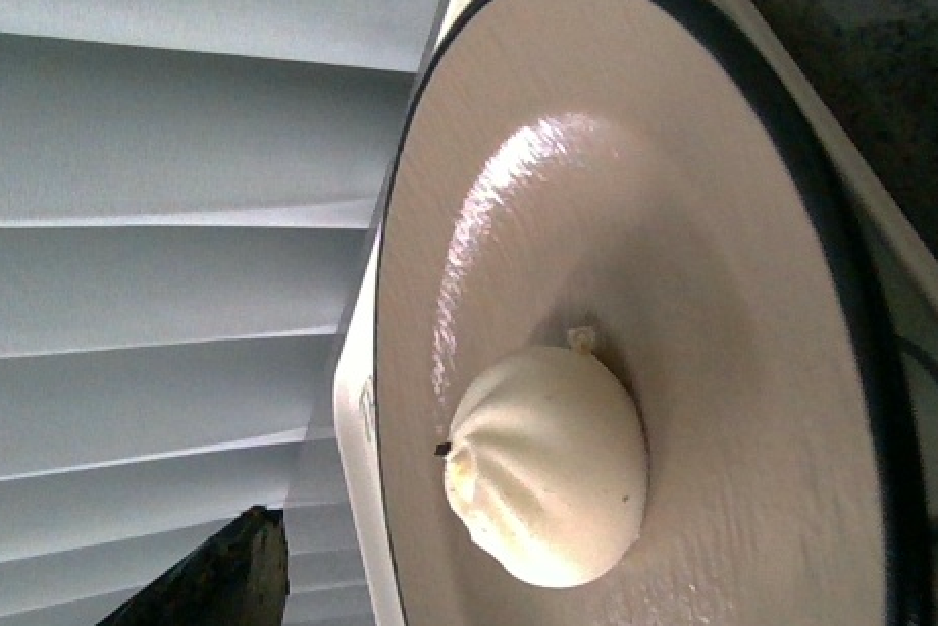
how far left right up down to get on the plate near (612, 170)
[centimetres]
1.0cm right, then 1.5cm up.
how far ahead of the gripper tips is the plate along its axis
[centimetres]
Approx. 9.7cm.
